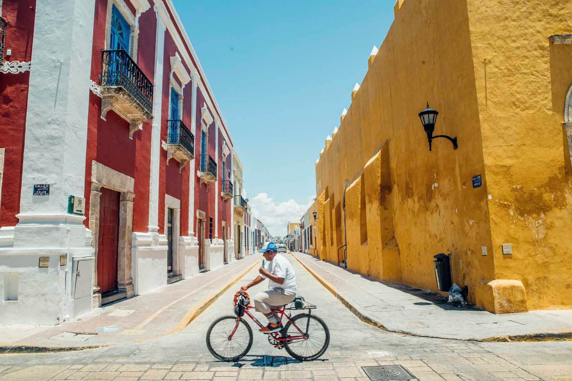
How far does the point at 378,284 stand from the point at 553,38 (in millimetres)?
7513

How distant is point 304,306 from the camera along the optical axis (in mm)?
4652

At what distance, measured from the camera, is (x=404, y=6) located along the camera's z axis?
11.2 meters

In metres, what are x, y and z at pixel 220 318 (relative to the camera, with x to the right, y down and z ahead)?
(-0.81, 1.58, 4.73)

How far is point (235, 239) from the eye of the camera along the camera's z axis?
1293 inches

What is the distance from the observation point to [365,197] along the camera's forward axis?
47.7 feet

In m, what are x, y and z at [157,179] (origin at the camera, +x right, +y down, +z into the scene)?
(-3.99, -0.35, 11.85)

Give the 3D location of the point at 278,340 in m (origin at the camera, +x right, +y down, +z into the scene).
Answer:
(-0.09, 1.85, 4.72)

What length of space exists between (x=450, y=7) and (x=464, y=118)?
250cm

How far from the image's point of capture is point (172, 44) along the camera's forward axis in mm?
14023

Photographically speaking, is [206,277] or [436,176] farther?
[206,277]

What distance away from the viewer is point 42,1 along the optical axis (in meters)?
7.45

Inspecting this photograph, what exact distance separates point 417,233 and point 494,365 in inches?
250

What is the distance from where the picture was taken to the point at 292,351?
15.6 feet

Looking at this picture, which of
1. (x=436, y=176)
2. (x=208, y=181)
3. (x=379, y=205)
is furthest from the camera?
(x=208, y=181)

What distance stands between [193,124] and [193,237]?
4.84 meters

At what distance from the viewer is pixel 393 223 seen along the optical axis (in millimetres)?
12359

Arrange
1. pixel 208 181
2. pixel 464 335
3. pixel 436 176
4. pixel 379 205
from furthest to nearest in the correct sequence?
pixel 208 181
pixel 379 205
pixel 436 176
pixel 464 335

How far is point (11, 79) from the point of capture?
734 cm

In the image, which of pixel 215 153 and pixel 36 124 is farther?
pixel 215 153

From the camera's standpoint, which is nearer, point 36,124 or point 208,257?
point 36,124

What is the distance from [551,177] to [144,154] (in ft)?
32.1

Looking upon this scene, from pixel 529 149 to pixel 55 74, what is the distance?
906cm
